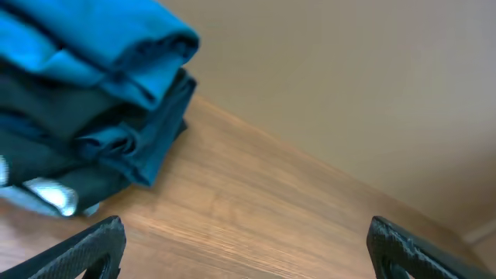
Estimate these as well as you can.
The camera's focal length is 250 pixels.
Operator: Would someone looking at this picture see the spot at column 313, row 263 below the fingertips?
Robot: yes
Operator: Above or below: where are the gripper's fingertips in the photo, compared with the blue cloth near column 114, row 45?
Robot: below
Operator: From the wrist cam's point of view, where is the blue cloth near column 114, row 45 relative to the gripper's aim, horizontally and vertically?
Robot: left by 131 millimetres, up by 48 millimetres
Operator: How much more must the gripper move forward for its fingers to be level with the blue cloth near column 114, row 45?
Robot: around 189 millimetres
